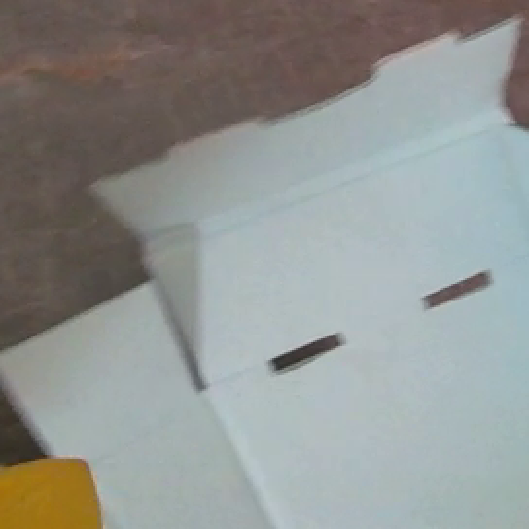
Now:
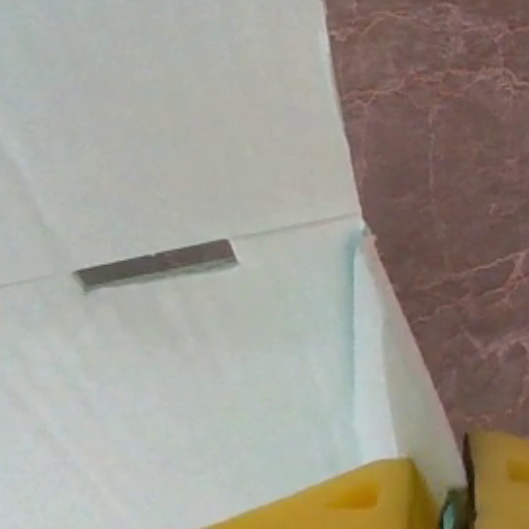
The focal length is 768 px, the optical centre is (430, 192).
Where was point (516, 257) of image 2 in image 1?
out of view
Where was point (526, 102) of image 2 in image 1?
out of view
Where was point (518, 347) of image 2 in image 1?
out of view
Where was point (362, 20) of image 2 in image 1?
hidden
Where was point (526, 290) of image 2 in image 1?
out of view
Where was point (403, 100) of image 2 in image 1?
hidden
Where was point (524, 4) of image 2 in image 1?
out of view
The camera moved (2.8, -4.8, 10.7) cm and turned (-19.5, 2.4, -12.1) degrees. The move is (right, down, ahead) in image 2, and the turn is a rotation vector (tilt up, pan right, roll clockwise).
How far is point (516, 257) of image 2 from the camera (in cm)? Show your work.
Same point in image 1: out of view, so can't triangulate
Depth by eye: about 25.4 cm
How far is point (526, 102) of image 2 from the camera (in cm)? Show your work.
Same point in image 1: out of view, so can't triangulate
Depth by eye: about 24.1 cm
